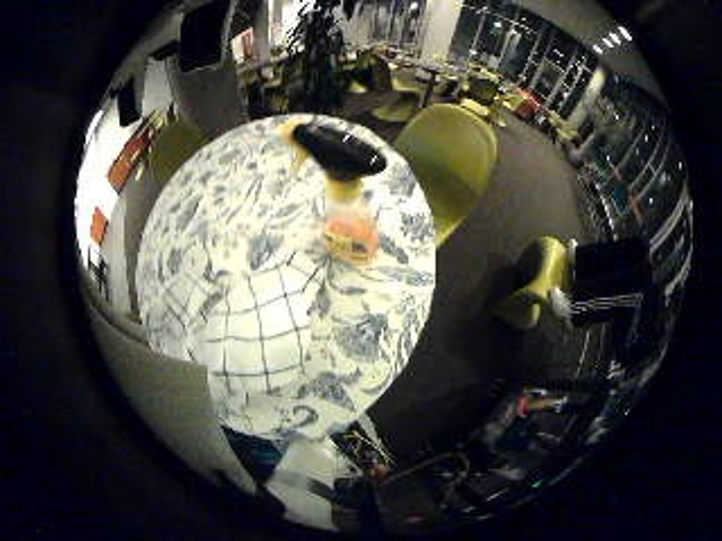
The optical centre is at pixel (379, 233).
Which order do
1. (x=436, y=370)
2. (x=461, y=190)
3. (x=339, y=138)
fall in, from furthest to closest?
1. (x=436, y=370)
2. (x=461, y=190)
3. (x=339, y=138)

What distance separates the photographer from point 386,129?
1.98m

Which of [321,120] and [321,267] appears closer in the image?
[321,267]

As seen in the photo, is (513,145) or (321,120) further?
(513,145)

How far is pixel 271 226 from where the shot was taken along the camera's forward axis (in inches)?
12.33

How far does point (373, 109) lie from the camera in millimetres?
2277

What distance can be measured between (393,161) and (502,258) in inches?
55.32

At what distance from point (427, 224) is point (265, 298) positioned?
340 mm

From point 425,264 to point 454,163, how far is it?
0.53 meters

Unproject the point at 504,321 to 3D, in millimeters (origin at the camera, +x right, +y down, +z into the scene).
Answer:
(955, 755, 1050)

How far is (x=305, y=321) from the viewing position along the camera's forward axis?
0.733ft

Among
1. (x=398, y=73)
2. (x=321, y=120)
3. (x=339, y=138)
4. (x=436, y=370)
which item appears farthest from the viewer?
(x=398, y=73)

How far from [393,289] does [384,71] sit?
2.36 m

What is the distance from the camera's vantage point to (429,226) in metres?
0.36

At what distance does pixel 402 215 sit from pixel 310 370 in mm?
339

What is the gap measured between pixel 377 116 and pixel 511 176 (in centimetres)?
202.3

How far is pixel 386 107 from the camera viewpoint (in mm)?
2159

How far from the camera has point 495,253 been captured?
4.309 ft

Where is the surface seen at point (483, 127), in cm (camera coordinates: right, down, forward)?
(39.5, -39.1, 54.8)

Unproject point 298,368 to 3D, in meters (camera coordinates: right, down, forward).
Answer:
(-0.125, 0.209, 0.184)

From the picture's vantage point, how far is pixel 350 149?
113 millimetres

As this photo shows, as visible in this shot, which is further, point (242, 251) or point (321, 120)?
point (321, 120)

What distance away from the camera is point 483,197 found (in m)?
1.62
